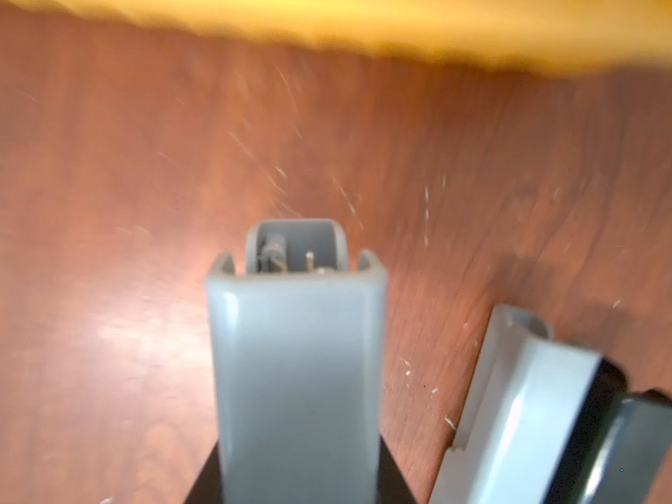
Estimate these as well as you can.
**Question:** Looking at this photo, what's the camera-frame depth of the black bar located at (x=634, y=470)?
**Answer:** 153 mm

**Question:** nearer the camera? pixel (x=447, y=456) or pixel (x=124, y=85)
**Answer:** pixel (x=124, y=85)

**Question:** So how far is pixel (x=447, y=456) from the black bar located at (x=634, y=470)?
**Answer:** 69 mm

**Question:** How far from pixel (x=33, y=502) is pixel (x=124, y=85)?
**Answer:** 200 mm

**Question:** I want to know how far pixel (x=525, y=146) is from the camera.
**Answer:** 167 mm

